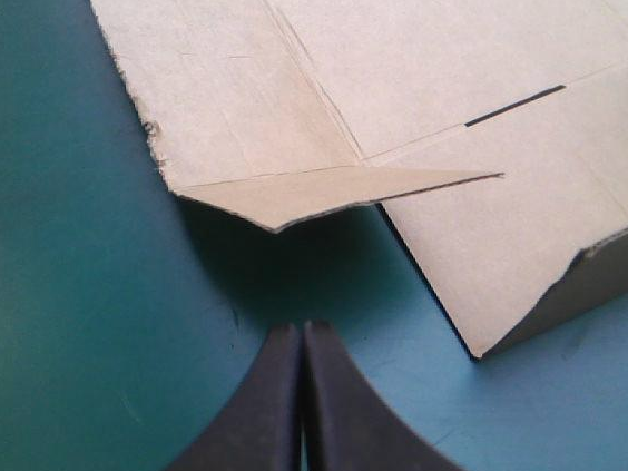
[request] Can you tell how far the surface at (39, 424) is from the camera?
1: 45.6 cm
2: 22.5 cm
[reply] 2: 22.5 cm
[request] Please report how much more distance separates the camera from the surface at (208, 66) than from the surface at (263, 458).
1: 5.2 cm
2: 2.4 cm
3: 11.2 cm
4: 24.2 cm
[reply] 4: 24.2 cm
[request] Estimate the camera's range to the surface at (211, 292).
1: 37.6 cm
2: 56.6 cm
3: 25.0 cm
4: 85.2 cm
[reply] 3: 25.0 cm
